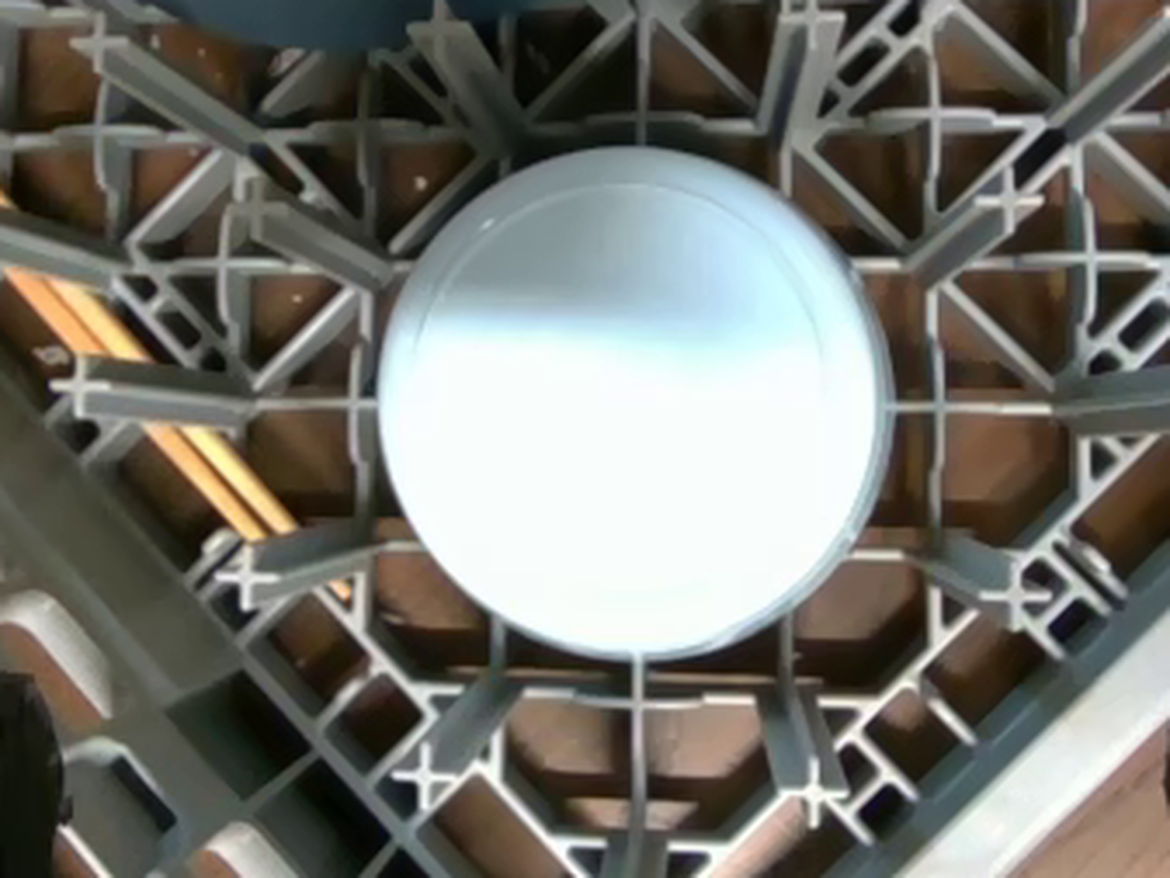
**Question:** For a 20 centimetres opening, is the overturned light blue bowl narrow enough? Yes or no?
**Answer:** yes

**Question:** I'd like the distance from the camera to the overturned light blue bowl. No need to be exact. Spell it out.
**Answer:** twenty-two centimetres

